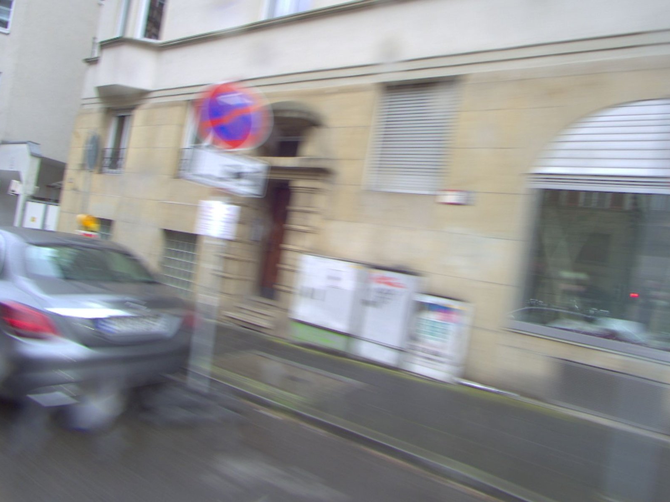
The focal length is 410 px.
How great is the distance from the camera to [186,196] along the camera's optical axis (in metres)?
9.26

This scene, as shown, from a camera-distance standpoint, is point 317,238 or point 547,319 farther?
point 317,238

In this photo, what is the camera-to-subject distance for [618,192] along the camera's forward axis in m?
4.98

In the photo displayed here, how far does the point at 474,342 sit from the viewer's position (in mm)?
5654

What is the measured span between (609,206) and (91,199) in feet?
38.5

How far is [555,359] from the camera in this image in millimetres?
5113

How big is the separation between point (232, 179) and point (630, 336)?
4.85 m

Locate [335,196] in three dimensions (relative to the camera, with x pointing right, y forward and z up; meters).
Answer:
(0.00, 7.16, 0.91)

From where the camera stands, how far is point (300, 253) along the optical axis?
284 inches

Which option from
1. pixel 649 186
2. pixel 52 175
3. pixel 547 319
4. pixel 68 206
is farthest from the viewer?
pixel 52 175

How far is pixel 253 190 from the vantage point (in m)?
3.86

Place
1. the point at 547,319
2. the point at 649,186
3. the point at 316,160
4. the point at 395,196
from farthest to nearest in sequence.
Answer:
the point at 316,160
the point at 395,196
the point at 547,319
the point at 649,186

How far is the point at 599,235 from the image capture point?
541cm

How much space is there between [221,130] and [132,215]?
302 inches

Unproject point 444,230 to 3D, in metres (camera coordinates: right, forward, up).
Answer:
(1.61, 6.06, 0.29)

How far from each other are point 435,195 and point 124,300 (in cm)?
467

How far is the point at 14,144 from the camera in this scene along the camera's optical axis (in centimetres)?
1454

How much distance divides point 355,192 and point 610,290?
3.89 meters

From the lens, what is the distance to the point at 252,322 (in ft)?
24.9

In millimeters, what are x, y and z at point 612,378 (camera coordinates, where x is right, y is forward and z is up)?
(3293, 4808, -1456)

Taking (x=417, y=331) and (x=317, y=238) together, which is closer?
(x=417, y=331)

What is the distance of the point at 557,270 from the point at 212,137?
456 cm

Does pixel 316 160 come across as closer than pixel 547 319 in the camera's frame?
No
